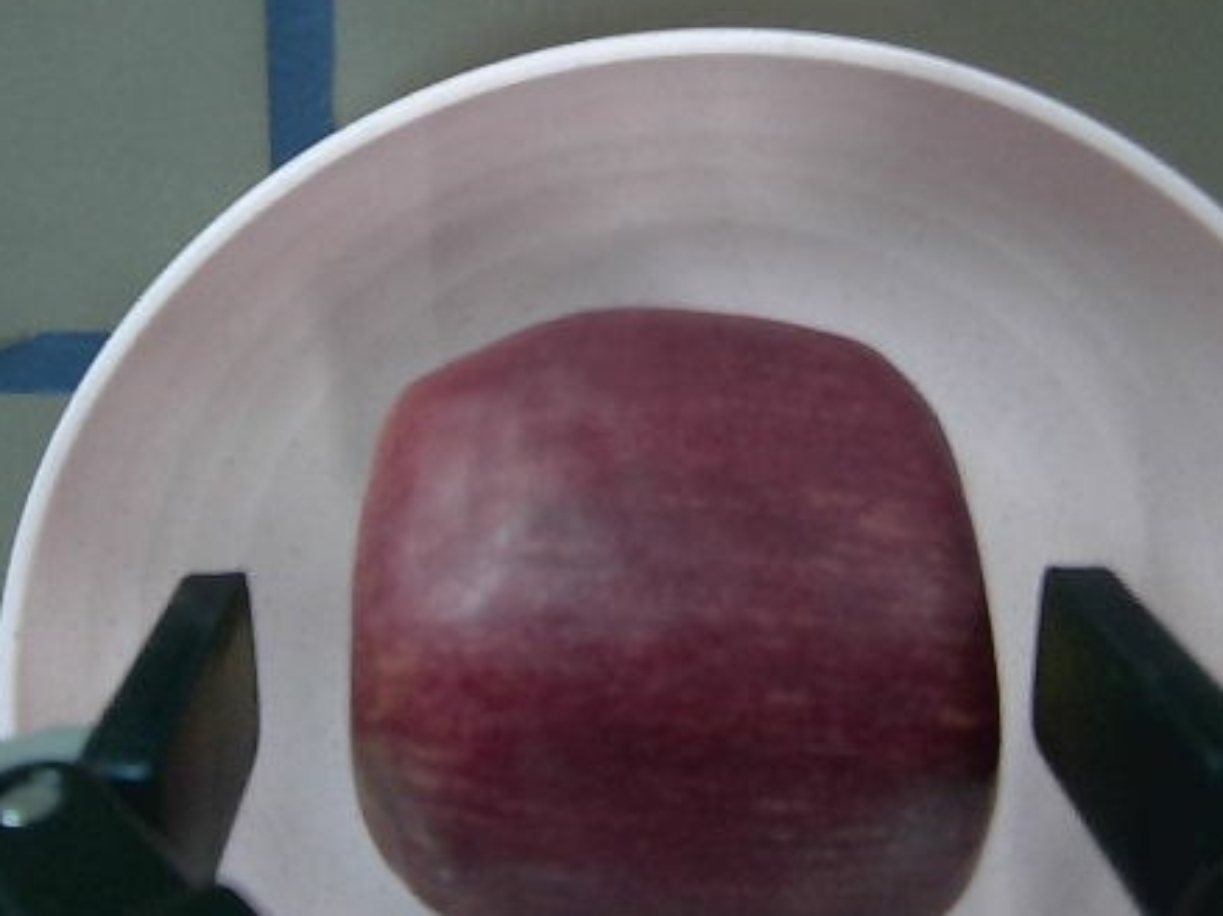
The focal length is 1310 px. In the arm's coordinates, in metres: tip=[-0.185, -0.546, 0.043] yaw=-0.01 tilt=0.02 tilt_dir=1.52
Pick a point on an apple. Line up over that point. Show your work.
Apple: at (682, 632)
Where the gripper would land: (641, 608)
Gap right in the image ≈ 0.002 m
Gap up in the image ≈ 0.014 m
Image right, in the arm's axes = (cos(yaw), sin(yaw)) = (cos(-0.01), sin(-0.01)) = (1.000, -0.010)
Image up, in the arm's axes = (-sin(yaw), cos(yaw)) = (0.010, 1.000)
Move = gap right × image right + gap up × image up = 0.002 × (1.000, -0.010) + 0.014 × (0.010, 1.000) = (0.002, 0.014) m
Goal = tip + move = (-0.185, -0.546) + (0.002, 0.014) = (-0.183, -0.532) m
Length of the move = √(0.002² + 0.014²) = 0.014 m
Lined up already (within 0.02 m)? 0.014 < 0.02, so yes
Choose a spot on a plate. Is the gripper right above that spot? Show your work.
Plate: at (749, 160)
Where the gripper would land: (641, 608)
Gap right in the image ≈ 0.015 m
Gap up in the image ≈ 0.052 m
Image right, in the arm's axes = (cos(yaw), sin(yaw)) = (cos(-0.01), sin(-0.01)) = (1.000, -0.010)
Image up, in the arm's axes = (-sin(yaw), cos(yaw)) = (0.010, 1.000)
Move = gap right × image right + gap up × image up = 0.015 × (1.000, -0.010) + 0.052 × (0.010, 1.000) = (0.016, 0.052) m
Goal = tip + move = (-0.185, -0.546) + (0.016, 0.052) = (-0.169, -0.494) m
Length of the move = √(0.016² + 0.052²) = 0.054 m
Lined up (within 0.02 m)? 0.054 ≥ 0.02, so no
